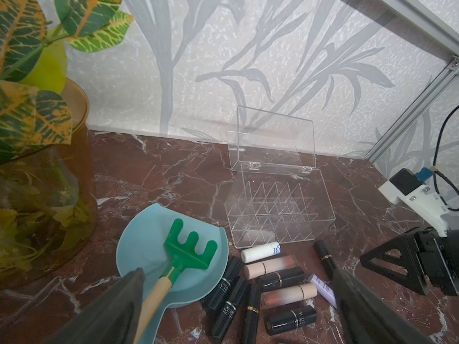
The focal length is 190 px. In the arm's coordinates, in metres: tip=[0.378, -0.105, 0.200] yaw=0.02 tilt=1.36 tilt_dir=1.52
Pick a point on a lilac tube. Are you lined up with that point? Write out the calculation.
Lilac tube: pixel (326, 293)
Where the gripper would land if it went straight down: below the image
Gap right in the image ≈ 0.209 m
Gap up in the image ≈ 0.079 m
Image right, in the arm's axes = (cos(yaw), sin(yaw)) = (cos(0.02), sin(0.02)) = (1.000, 0.020)
Image up, in the arm's axes = (-sin(yaw), cos(yaw)) = (-0.020, 1.000)
Move = gap right × image right + gap up × image up = 0.209 × (1.000, 0.020) + 0.079 × (-0.020, 1.000) = (0.207, 0.083) m
New position = tip + move = (0.378, -0.105) + (0.207, 0.083) = (0.585, -0.022) m
Length of the move = √(0.207² + 0.083²) = 0.223 m
Lined up (within 0.02 m)? 0.223 ≥ 0.02, so no
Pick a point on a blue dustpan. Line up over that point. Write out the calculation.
Blue dustpan: pixel (141, 251)
Where the gripper would land if it went straight down: below the image
Gap right in the image ≈ -0.078 m
Gap up in the image ≈ 0.099 m
Image right, in the arm's axes = (cos(yaw), sin(yaw)) = (cos(0.02), sin(0.02)) = (1.000, 0.020)
Image up, in the arm's axes = (-sin(yaw), cos(yaw)) = (-0.020, 1.000)
Move = gap right × image right + gap up × image up = -0.078 × (1.000, 0.020) + 0.099 × (-0.020, 1.000) = (-0.080, 0.097) m
New position = tip + move = (0.378, -0.105) + (-0.080, 0.097) = (0.298, -0.008) m
Length of the move = √((-0.080)² + 0.097²) = 0.126 m
Lined up to begin with (within 0.02 m)? 0.126 ≥ 0.02, so no
